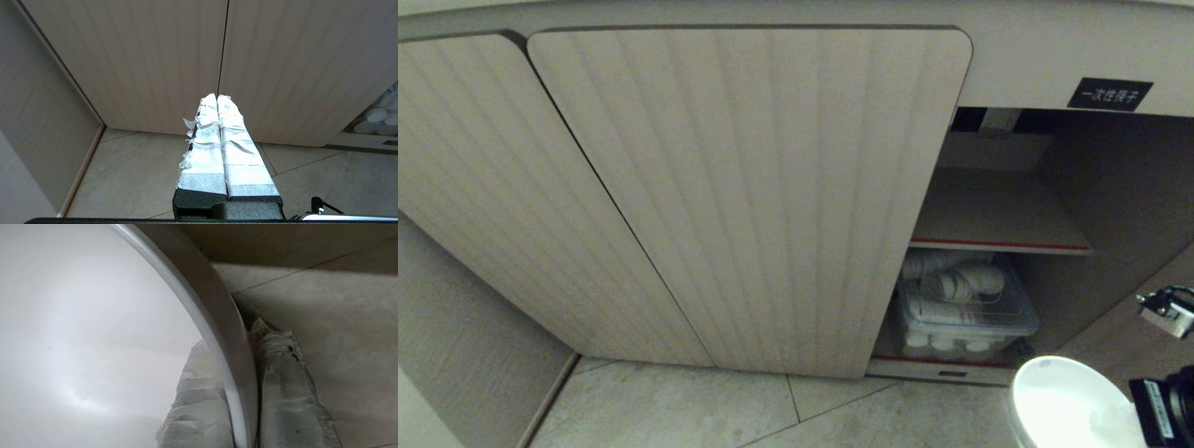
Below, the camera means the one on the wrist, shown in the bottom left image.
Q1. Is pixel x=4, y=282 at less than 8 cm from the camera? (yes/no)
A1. no

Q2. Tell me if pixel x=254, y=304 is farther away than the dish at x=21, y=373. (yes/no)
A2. yes

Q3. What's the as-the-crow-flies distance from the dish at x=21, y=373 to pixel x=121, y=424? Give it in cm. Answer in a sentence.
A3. The actual distance between the dish at x=21, y=373 and pixel x=121, y=424 is close to 4.7 cm.

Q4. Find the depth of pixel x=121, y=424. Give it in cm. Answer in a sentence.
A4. The distance between the lens and pixel x=121, y=424 is 19.7 cm.

